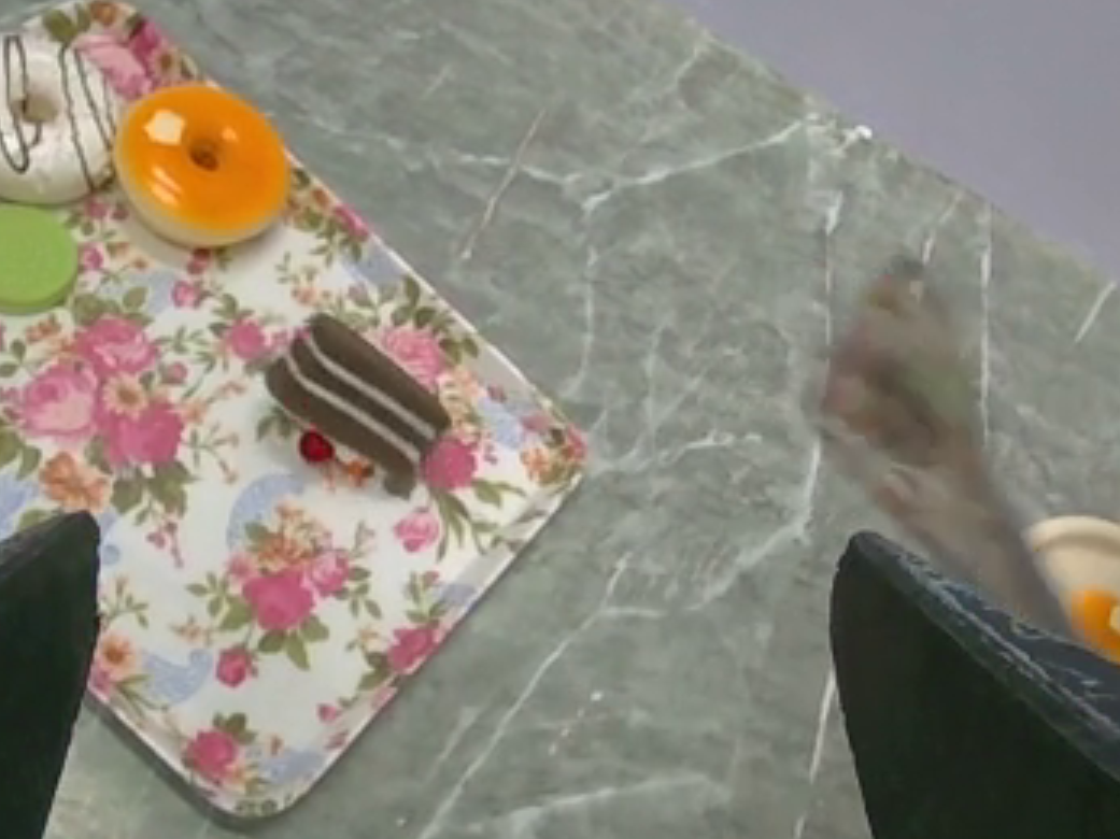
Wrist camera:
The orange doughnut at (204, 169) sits 0.502 m from the camera.
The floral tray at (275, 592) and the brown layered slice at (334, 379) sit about 0.083 m from each other.
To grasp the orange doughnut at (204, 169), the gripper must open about 0.067 m.
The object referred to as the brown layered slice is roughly 0.066 m long.
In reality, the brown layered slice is 0.039 m wide.
